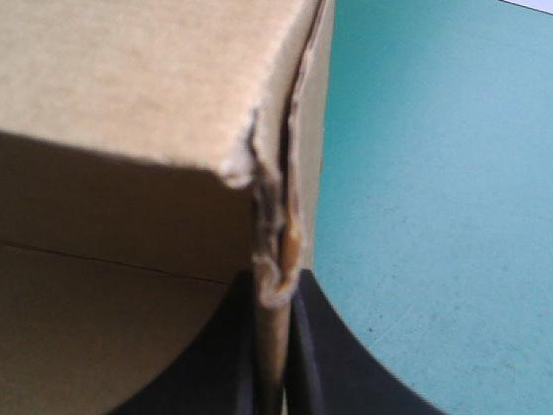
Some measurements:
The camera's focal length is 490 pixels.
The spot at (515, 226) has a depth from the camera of 11.5 inches.
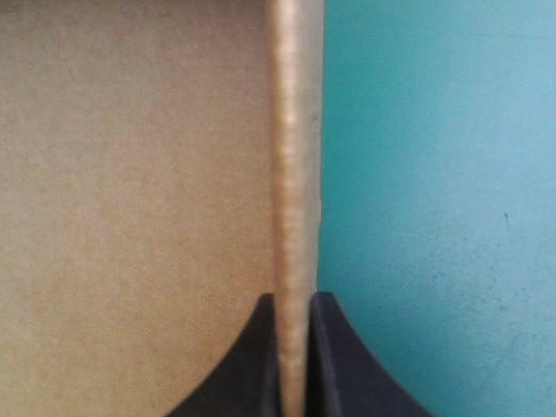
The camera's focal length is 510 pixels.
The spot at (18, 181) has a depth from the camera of 7.3 inches.
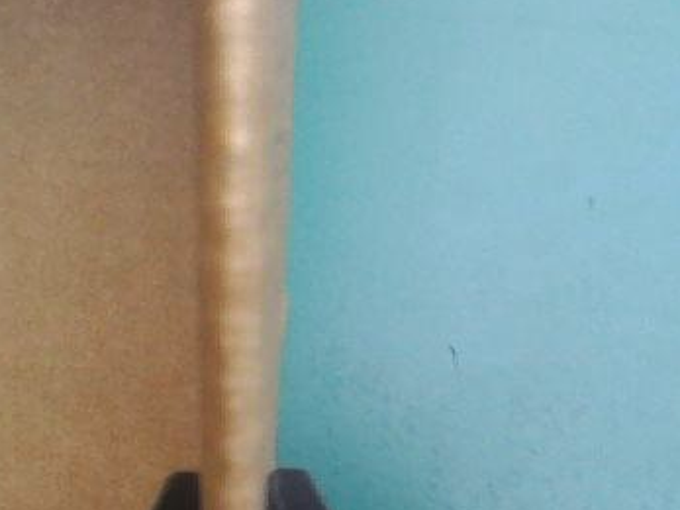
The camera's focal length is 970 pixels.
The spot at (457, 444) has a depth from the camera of 15.6 inches.
